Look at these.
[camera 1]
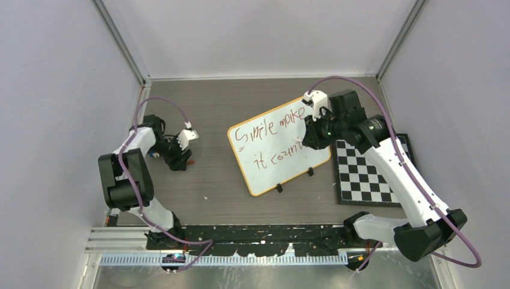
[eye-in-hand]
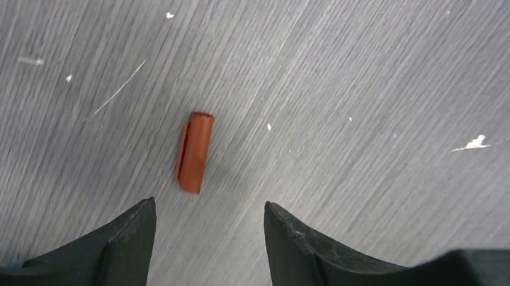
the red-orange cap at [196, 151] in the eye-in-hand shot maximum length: 43 millimetres.
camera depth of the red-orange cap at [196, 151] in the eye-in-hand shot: 156 millimetres.
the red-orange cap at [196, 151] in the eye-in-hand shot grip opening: 15 millimetres.
